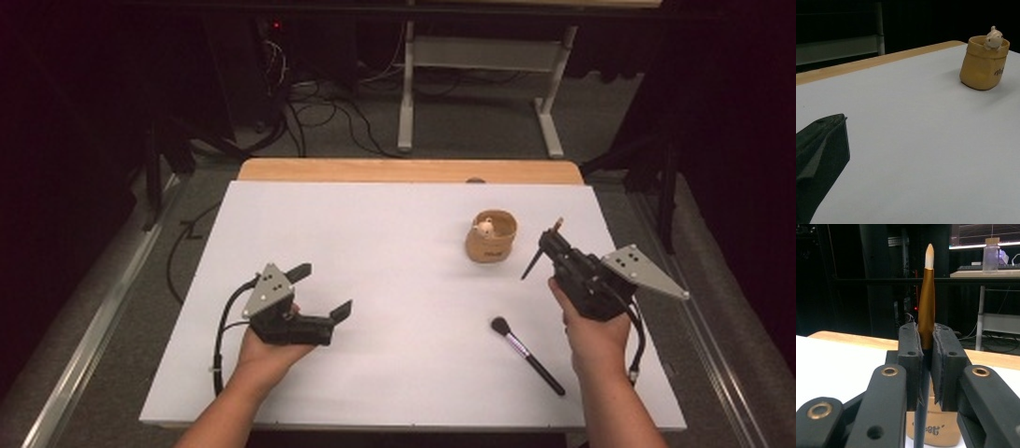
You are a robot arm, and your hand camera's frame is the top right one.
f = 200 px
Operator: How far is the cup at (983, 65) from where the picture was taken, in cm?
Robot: 33.3 cm.
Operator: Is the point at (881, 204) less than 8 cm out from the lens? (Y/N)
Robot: N.
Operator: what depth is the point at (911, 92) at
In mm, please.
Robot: 351 mm.
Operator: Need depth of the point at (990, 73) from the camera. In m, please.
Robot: 0.337 m.
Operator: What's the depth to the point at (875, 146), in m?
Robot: 0.244 m.
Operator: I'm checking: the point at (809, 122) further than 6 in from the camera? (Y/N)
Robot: Y.
